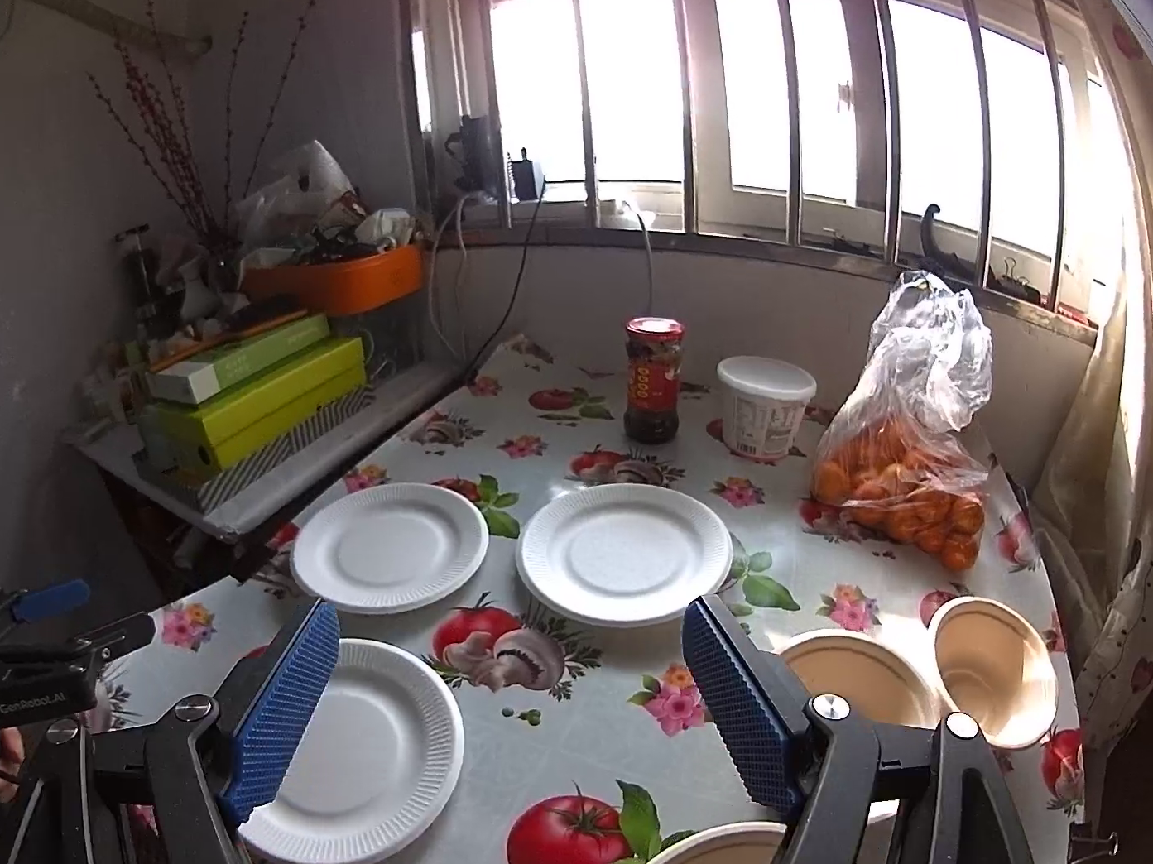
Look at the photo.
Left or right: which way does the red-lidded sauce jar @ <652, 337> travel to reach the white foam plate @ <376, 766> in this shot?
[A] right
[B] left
B

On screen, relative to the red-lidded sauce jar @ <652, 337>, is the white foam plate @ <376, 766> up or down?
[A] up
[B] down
B

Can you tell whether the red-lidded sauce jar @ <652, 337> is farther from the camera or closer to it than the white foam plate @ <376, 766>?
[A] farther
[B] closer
A

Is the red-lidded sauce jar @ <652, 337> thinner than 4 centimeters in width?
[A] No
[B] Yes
A

